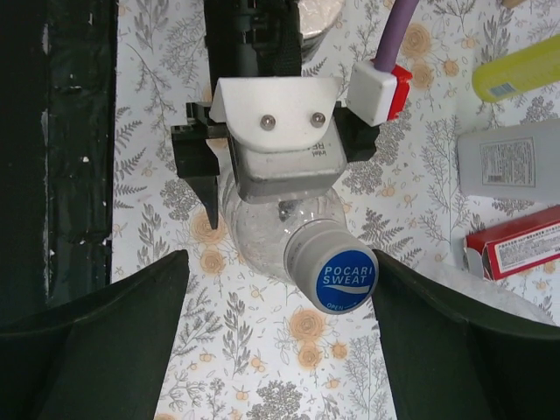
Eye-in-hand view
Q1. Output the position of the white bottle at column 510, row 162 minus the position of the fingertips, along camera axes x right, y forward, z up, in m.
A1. 0.231, 0.190, 0.070

